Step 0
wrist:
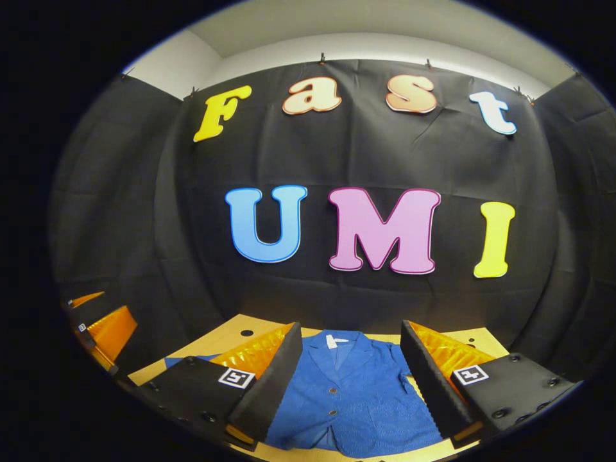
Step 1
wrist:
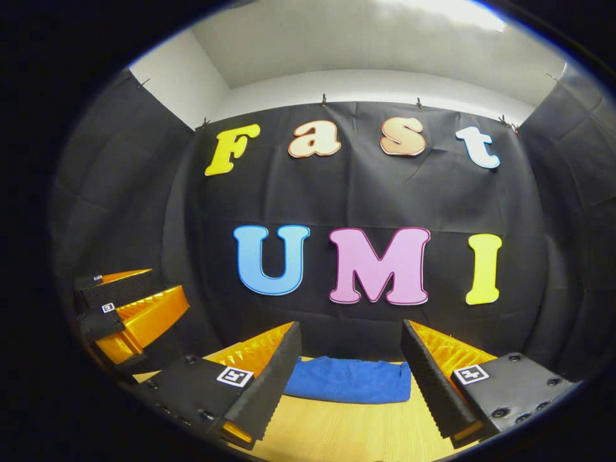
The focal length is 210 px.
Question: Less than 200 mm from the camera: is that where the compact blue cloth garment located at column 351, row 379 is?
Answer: No

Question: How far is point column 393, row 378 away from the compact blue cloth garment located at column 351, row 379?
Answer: 151 mm

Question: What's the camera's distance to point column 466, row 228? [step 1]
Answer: 638 mm

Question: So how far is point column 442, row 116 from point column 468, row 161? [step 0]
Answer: 235 mm

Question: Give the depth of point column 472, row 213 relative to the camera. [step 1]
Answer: 641 mm

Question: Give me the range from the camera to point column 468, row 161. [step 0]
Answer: 540 mm

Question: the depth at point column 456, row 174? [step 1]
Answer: 691 mm

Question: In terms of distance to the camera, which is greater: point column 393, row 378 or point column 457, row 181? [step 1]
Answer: Point column 457, row 181

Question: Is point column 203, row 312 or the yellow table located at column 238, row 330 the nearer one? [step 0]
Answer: The yellow table located at column 238, row 330

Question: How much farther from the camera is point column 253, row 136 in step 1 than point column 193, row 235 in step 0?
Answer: 128 mm

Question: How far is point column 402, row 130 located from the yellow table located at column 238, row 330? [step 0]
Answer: 1121 mm

